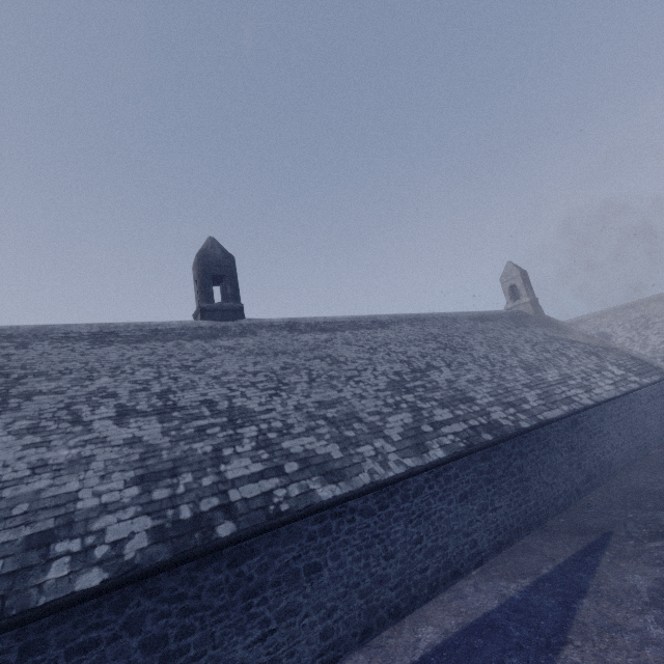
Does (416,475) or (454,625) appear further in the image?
(416,475)

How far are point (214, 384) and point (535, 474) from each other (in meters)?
10.8

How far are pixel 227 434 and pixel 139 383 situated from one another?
129 inches

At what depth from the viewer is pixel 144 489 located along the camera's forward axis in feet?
21.4

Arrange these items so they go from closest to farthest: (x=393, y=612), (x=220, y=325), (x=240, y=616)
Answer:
(x=240, y=616) → (x=393, y=612) → (x=220, y=325)

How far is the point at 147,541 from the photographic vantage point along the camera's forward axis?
5688 millimetres

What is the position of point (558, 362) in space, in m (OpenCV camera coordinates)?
(11.70, 1.58, 17.14)

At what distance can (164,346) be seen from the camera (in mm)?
11594

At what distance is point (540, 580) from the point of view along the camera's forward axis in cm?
777

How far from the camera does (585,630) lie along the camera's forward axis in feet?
20.0

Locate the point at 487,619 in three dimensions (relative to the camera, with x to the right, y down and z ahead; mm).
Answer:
(3195, 5931, 6840)

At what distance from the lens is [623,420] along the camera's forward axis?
49.1 ft

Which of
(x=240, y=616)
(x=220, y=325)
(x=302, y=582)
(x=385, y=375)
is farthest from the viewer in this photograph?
(x=220, y=325)

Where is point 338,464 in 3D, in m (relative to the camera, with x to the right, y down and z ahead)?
(0.16, 3.22, 8.08)

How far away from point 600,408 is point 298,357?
43.1 feet

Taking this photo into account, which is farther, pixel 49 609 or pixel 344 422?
pixel 344 422

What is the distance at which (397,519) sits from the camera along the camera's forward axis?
8.00m

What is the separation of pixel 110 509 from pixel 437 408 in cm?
913

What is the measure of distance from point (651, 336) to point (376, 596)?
113 ft

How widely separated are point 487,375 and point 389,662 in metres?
10.6

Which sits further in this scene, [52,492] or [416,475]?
[416,475]

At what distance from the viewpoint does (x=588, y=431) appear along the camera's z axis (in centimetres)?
1332

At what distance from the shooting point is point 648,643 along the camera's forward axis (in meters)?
5.58
